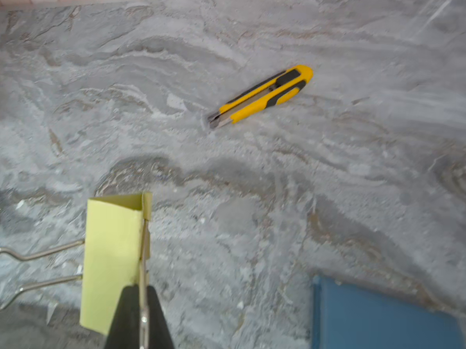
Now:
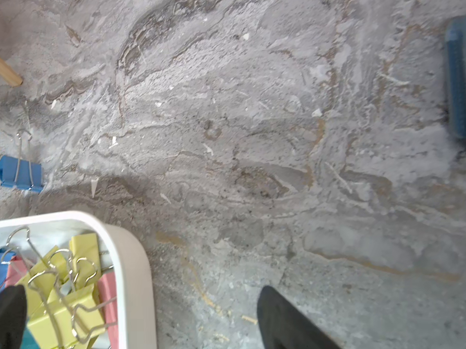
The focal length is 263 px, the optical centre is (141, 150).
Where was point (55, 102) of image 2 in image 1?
[22, 203]
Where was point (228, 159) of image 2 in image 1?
[176, 322]
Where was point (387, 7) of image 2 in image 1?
[287, 243]
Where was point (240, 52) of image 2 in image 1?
[197, 231]
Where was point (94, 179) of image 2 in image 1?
[52, 304]
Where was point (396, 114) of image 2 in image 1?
[284, 324]
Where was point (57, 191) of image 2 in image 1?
[7, 305]
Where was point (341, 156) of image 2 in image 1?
[251, 345]
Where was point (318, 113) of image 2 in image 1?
[241, 305]
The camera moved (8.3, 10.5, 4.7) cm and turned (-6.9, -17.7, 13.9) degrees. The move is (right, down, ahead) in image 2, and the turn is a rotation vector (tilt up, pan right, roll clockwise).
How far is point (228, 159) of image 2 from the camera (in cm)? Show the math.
Match in image 1: (176, 322)
Lens distortion: small, but non-square pixels can throw off triangulation
Depth by eye ≈ 21.4 cm
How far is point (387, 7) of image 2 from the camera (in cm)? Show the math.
Match in image 1: (287, 243)
Lens distortion: small, but non-square pixels can throw off triangulation
Depth by eye ≈ 18.1 cm
